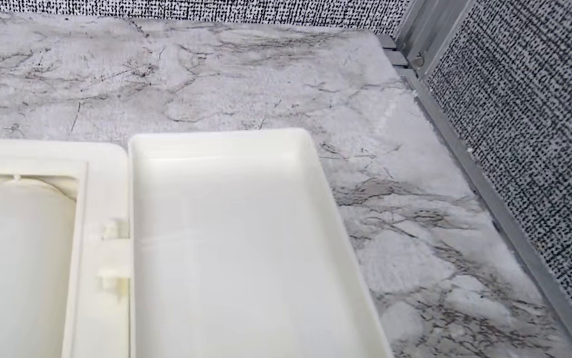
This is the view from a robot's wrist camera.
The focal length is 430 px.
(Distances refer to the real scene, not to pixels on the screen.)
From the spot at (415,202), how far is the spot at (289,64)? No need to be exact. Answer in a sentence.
The vector from the spot at (415,202) to the spot at (289,64) has a length of 17 cm.
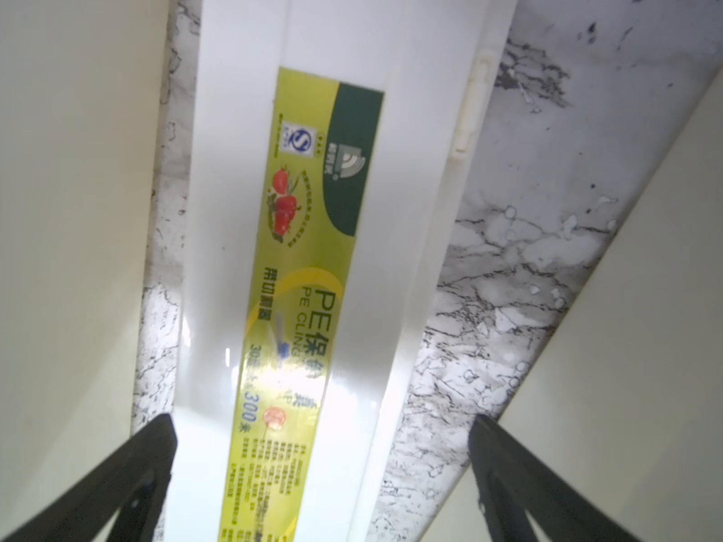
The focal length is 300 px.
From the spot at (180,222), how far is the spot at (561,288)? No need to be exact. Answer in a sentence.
The vector from the spot at (180,222) to the spot at (561,288) has a length of 17 cm.
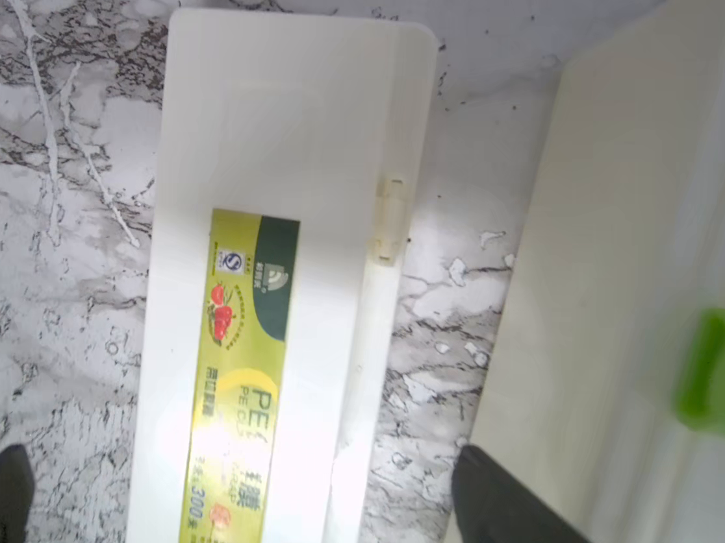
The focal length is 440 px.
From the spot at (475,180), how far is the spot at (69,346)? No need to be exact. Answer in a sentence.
The vector from the spot at (475,180) to the spot at (69,346) has a length of 18 cm.
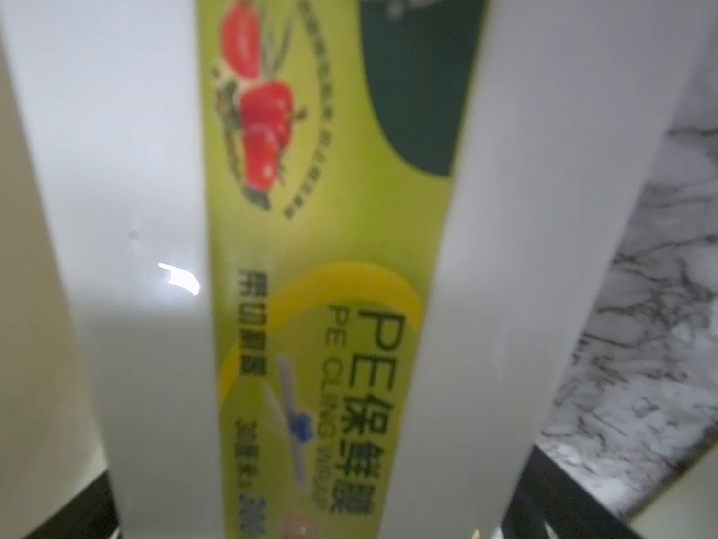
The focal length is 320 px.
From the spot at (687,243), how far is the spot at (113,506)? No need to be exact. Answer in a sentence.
The vector from the spot at (687,243) to the spot at (113,506) has a length of 14 cm.
